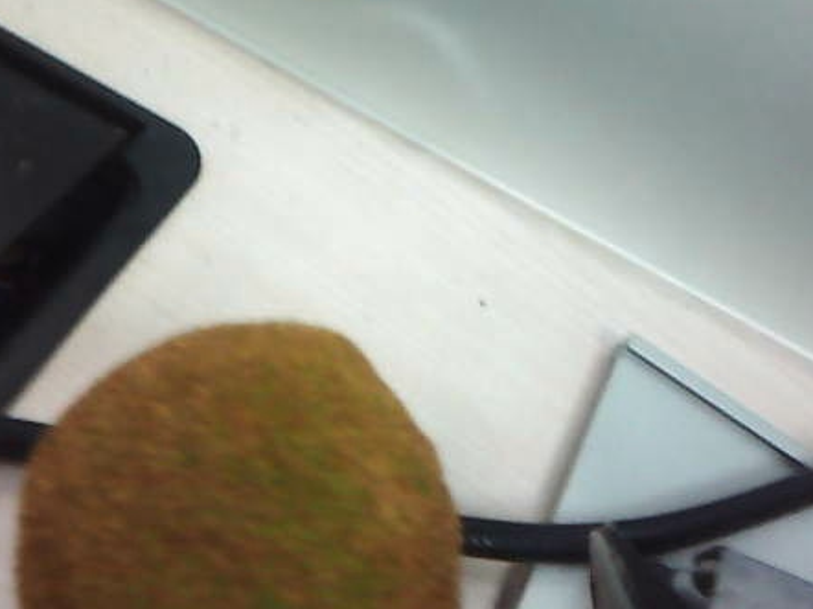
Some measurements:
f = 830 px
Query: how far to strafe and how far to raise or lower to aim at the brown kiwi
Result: 0.3 cm left; 0.4 cm up
